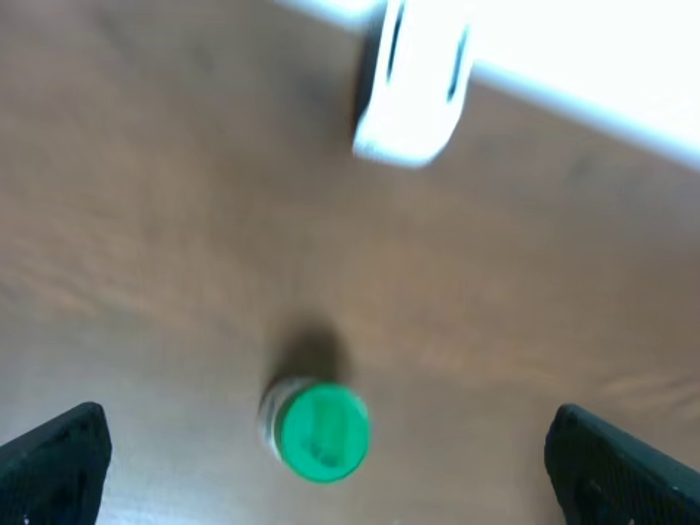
please estimate depth for the point at (492, 156)
Roughly is fine. Don't use digits.
Answer: Five hundred six millimetres
Is the point at (86, 274) less than 800 millimetres away from where the picture was taken?
Answer: Yes
farther from camera: the point at (5, 425) or the point at (649, 470)?
Answer: The point at (5, 425)
What's the distance from my viewpoint to the point at (330, 199)? Roughly is fine. Don't use digits.
Answer: Four hundred thirty-three millimetres
